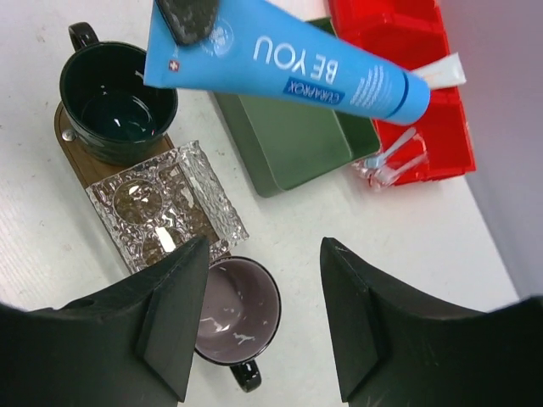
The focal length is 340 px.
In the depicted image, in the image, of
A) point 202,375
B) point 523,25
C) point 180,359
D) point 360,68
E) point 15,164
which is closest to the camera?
point 180,359

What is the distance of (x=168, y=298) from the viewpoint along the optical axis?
9.0 centimetres

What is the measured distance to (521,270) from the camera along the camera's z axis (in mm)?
653

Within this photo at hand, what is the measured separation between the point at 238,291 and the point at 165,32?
281 millimetres

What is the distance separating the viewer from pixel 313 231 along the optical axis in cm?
46.5

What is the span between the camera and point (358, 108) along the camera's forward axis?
0.564 ft

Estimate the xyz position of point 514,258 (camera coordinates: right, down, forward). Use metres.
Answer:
(0.483, 0.110, 0.651)

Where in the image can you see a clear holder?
(165, 203)

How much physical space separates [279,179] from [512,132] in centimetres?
42.6

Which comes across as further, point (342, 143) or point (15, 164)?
point (342, 143)

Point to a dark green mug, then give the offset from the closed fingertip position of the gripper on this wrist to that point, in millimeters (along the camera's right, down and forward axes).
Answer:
(119,102), offset (-154, -123, 196)

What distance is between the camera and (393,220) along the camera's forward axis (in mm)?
536

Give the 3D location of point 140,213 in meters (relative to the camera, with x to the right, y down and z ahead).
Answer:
(-0.104, 0.009, 0.269)

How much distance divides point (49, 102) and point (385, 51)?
0.492m

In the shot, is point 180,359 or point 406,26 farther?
point 406,26

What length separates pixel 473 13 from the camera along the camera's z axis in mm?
534

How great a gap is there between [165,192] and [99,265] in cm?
13.1

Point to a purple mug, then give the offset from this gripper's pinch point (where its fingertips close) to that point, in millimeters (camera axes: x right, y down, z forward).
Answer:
(233, 309), offset (-36, 98, 213)

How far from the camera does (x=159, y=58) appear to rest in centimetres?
12.7

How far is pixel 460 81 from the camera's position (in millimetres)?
524
